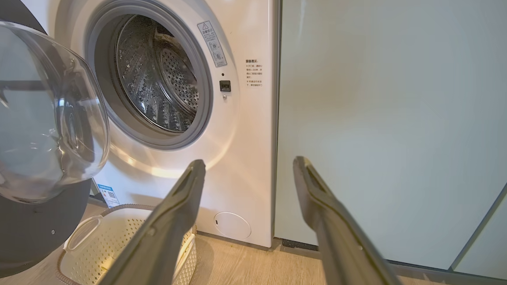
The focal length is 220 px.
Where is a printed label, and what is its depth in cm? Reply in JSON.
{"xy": [204, 26], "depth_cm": 38.2}
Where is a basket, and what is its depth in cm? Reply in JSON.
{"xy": [107, 230], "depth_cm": 58.5}
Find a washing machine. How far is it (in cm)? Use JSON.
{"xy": [212, 94], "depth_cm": 44.4}
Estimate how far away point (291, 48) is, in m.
0.346
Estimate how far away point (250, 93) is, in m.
0.399
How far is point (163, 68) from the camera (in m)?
0.556
